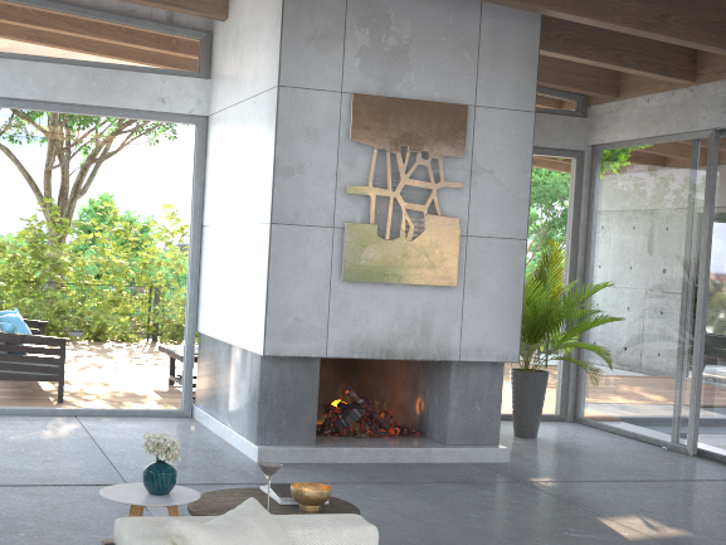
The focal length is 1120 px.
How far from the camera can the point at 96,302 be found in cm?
956

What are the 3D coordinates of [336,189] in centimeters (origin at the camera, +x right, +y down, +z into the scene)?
(-19, -60, 805)

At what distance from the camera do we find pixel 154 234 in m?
9.73

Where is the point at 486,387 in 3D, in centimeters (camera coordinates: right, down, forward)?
(95, 89, 869)

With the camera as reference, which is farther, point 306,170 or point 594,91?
point 594,91

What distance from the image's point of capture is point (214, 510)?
449 centimetres

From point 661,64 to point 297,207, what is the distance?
11.8 ft

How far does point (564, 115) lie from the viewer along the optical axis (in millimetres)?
11124

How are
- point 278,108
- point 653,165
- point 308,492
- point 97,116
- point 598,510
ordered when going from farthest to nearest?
1. point 653,165
2. point 97,116
3. point 278,108
4. point 598,510
5. point 308,492

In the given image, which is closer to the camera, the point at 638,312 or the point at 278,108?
the point at 278,108

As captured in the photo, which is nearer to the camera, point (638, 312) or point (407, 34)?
point (407, 34)

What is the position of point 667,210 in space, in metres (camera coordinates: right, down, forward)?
(2.67, -0.54, 10.08)

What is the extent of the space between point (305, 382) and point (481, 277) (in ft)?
5.11

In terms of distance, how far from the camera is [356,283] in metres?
8.14

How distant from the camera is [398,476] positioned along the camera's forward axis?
25.5 ft

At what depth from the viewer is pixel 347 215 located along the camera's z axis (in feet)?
26.6

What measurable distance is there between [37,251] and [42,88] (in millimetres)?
1373

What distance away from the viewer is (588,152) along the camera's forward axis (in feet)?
36.8

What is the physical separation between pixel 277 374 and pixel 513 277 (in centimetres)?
197

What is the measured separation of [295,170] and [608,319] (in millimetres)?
3406

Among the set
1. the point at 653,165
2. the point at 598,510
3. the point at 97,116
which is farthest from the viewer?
the point at 653,165

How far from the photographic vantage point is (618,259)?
1073cm

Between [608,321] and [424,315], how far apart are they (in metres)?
2.26
